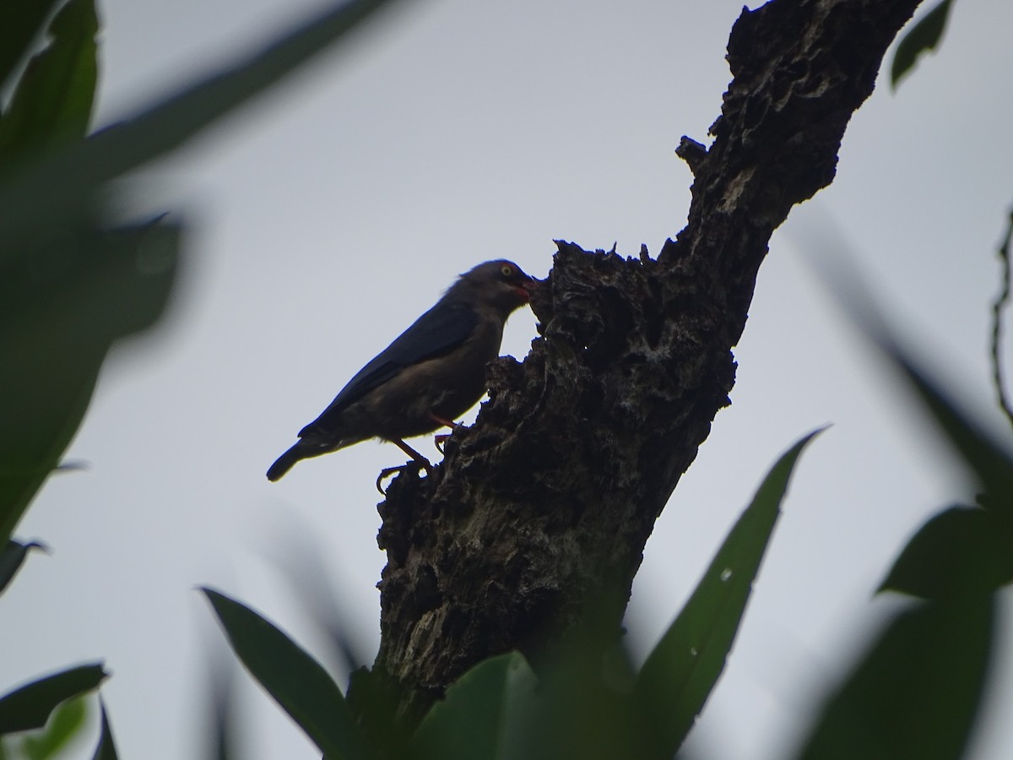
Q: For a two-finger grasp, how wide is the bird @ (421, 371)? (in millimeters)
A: 36mm
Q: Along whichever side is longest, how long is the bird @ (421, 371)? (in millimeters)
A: 120mm
